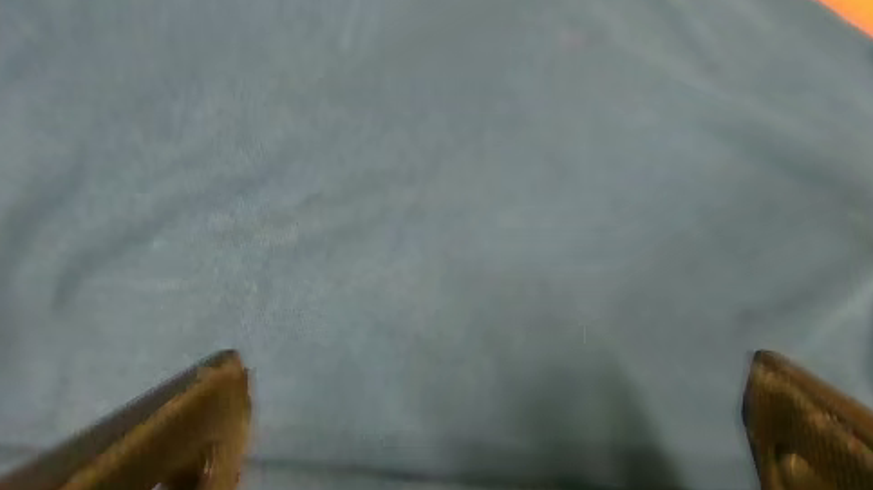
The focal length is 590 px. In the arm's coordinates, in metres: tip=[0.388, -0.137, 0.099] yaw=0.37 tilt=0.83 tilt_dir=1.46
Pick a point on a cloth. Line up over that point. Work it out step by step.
Cloth: at (389, 123)
Going straight down, the gripper lands at: (346, 353)
Error right in the image ≈ 0.009 m
Error up in the image ≈ 0.079 m
Image right, in the arm's axes = (cos(yaw), sin(yaw)) = (cos(0.37), sin(0.37)) = (0.932, 0.362)
Image up, in the arm's axes = (-sin(yaw), cos(yaw)) = (-0.362, 0.932)
Move = error right × image right + error up × image up = 0.009 × (0.932, 0.362) + 0.079 × (-0.362, 0.932) = (-0.020, 0.077) m
New position = tip + move = (0.388, -0.137) + (-0.020, 0.077) = (0.368, -0.060) m
Distance to move = √((-0.020)² + 0.077²) = 0.080 m
Lined up already (within 0.02 m)? 0.080 ≥ 0.02, so no
